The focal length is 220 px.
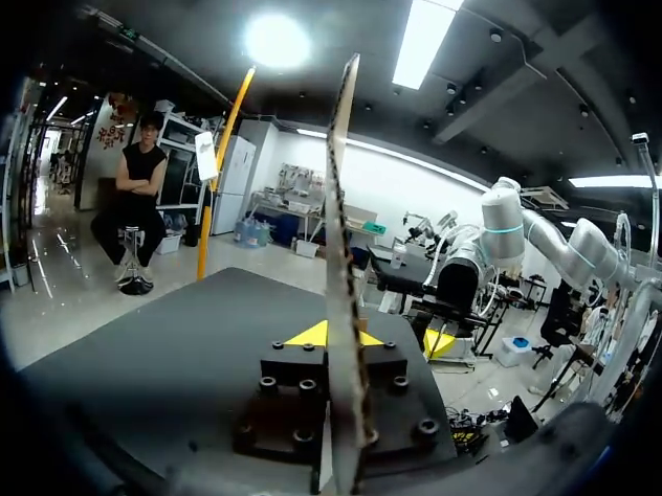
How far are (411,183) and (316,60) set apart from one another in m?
3.331

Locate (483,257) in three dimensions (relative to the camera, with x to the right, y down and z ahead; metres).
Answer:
(0.356, 0.026, 0.429)

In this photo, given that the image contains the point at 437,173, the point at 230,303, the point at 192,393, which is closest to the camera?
the point at 192,393

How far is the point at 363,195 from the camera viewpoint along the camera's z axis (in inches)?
188.14

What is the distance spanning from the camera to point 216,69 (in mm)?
2461

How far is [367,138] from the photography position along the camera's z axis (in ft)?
14.063

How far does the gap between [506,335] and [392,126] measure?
181.63 inches

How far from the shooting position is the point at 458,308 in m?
0.306

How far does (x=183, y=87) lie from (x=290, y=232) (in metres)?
3.944

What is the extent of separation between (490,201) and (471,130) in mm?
4299

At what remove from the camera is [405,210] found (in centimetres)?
474.6

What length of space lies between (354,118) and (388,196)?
6.232ft

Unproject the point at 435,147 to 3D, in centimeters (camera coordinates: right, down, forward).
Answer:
(231.4, -224.2, 416.3)

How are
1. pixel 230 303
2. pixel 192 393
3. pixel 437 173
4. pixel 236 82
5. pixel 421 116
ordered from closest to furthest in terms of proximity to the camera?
pixel 192 393 < pixel 230 303 < pixel 236 82 < pixel 421 116 < pixel 437 173

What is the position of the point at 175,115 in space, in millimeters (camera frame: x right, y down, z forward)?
(-2040, -1702, 1953)

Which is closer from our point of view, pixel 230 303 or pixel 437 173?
pixel 230 303

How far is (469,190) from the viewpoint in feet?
15.095

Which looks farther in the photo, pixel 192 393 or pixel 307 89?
pixel 307 89

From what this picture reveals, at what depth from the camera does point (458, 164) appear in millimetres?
4183

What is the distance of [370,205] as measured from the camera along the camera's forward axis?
4.792 m

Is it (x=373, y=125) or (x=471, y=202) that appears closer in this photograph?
(x=373, y=125)

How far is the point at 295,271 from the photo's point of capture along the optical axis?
3.165 m

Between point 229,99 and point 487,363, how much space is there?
621.2 centimetres
